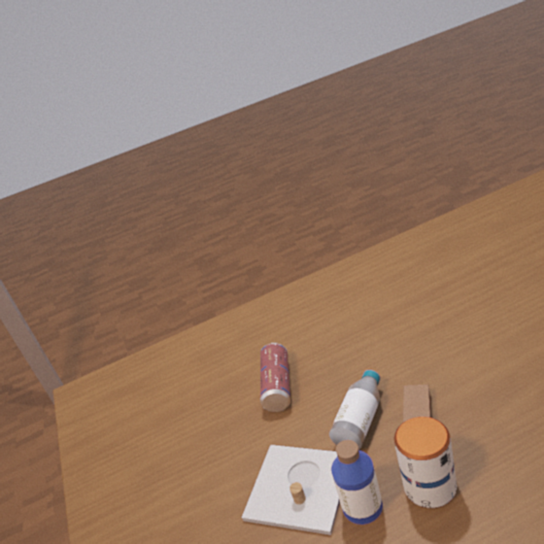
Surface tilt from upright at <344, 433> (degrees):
1
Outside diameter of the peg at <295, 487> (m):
0.019
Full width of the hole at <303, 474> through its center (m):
0.052
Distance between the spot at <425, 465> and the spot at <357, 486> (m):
0.093
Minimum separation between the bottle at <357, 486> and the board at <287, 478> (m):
0.005
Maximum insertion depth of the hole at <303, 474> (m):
0.005
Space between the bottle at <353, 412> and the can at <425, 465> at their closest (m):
0.079
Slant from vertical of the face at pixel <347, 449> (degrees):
90
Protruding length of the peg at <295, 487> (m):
0.027
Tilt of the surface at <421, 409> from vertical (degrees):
90
